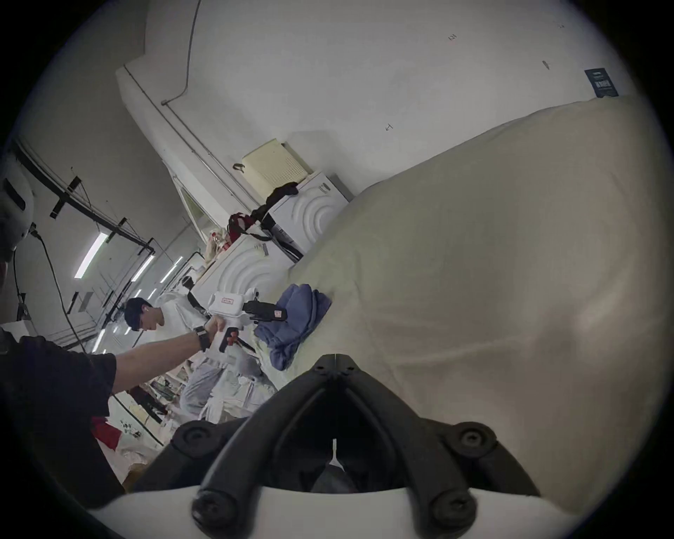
[INFO] camera depth of the surface at (x=266, y=150): 5 ft
[INFO] front-most of the surface at (x=220, y=159), the surface at (x=187, y=303): the surface at (x=187, y=303)
[INFO] the surface at (x=200, y=165) to the surface at (x=187, y=303) dist: 5 ft
[INFO] distance from camera to the surface at (x=200, y=165): 6 ft
[INFO] farther item, the surface at (x=299, y=233) vs the surface at (x=335, y=185): the surface at (x=335, y=185)
[INFO] the surface at (x=299, y=233) distance from the surface at (x=266, y=150): 3 ft
[INFO] direct distance the surface at (x=335, y=185)–the surface at (x=309, y=307): 5 ft
